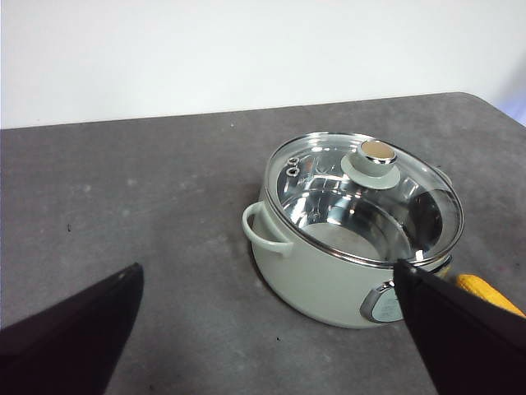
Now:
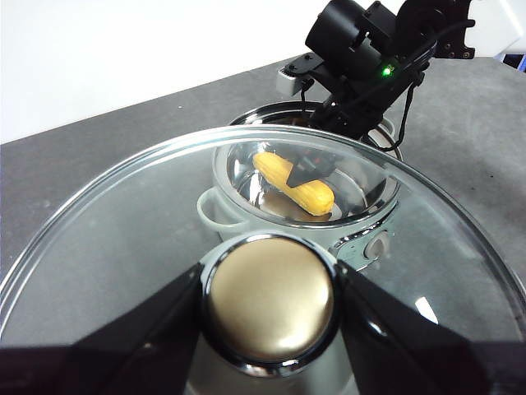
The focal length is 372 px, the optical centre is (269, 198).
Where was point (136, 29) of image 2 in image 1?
[209, 44]
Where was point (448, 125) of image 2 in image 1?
[496, 196]
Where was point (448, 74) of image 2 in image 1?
[500, 147]
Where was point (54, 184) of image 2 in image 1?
[98, 171]
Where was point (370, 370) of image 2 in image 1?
on the gripper
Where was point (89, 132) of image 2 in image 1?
[141, 131]
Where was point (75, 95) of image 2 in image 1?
[137, 93]
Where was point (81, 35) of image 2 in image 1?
[159, 39]
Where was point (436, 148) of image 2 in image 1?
[483, 216]
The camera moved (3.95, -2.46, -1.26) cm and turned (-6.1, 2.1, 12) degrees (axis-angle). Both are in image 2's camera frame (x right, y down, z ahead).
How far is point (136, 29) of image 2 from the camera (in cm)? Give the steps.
Same point in image 1: (209, 44)
Lens distortion: small
Without the rotation = (209, 44) rotated by (6.1, -2.1, -12) degrees = (155, 13)
Parallax in x = 155 − 136 = 19 px
Pixels from centre = 155 − 269 = -114 px
Depth = (focal length × move right − pixels from centre × move ahead) ÷ parallax = (372 × 3.95 − (-114) × (-1.26)) ÷ 19 = (1469.4 − 143.64) ÷ 19 = 1325.76 ÷ 19 = 69.8 cm
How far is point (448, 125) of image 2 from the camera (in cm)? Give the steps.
Same point in image 1: (496, 196)
Lens distortion: small
Without the rotation = (496, 196) rotated by (6.1, -2.1, -12) degrees = (471, 111)
Parallax in x = 471 − 448 = 23 px
Pixels from centre = 471 − 269 = 202 px
Depth = (focal length × move right − pixels from centre × move ahead) ÷ parallax = (372 × 3.95 − 202 × (-1.26)) ÷ 23 = (1469.4 − (-254.52)) ÷ 23 = 1723.92 ÷ 23 = 75.0 cm
